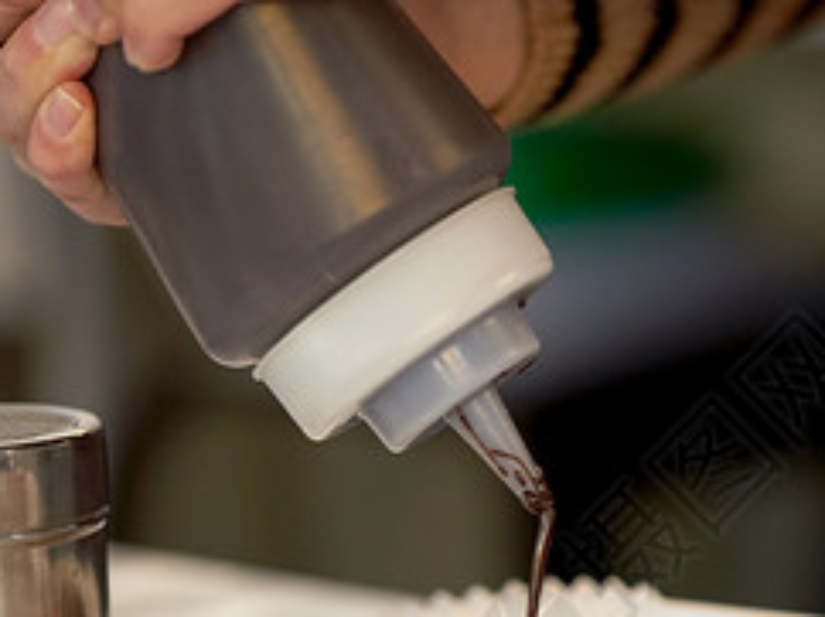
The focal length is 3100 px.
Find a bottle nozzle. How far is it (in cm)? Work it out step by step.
Position in the image: (455, 383)
Opposite edges: (376, 434), (533, 332)
Size in the image = √((533 - 376)² + (434 - 332)²) = 187 px
Real size ≈ 3.8 cm
Depth = focal length × real size / size in the image = 3100 × 3.8 / 187 = 63.0 cm
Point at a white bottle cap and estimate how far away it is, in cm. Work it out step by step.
Position in the image: (417, 328)
Opposite edges: (294, 417), (540, 240)
Size in the image = √((540 - 294)² + (417 - 240)²) = 303 px
Real size ≈ 6.1 cm
Depth = focal length × real size / size in the image = 3100 × 6.1 / 303 = 62.4 cm
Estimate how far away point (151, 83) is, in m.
0.638
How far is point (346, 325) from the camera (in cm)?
62.5
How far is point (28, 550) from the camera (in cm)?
68.1
